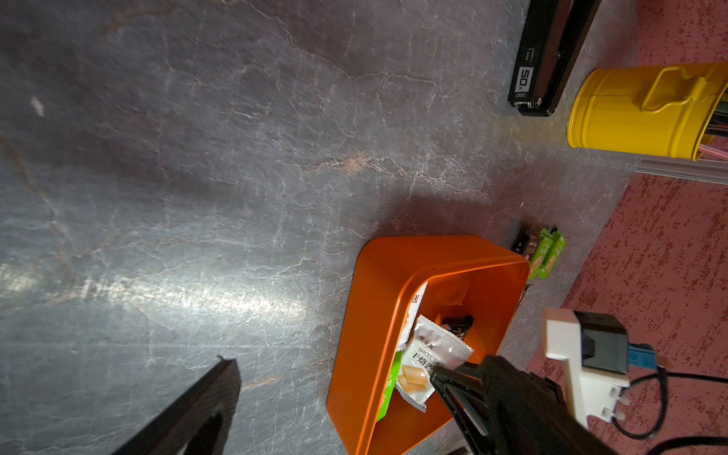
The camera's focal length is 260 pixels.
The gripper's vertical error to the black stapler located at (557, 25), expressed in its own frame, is 13.1 centimetres up.
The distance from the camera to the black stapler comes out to 21.3 centimetres.
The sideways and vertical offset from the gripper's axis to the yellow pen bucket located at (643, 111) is 29.9 centimetres to the right and 6.8 centimetres up.
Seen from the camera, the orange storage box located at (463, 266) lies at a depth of 19.5 centimetres.
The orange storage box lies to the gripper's right.
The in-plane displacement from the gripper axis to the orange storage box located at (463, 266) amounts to 7.8 centimetres to the right and 2.6 centimetres down.
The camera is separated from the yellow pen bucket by 27.0 centimetres.
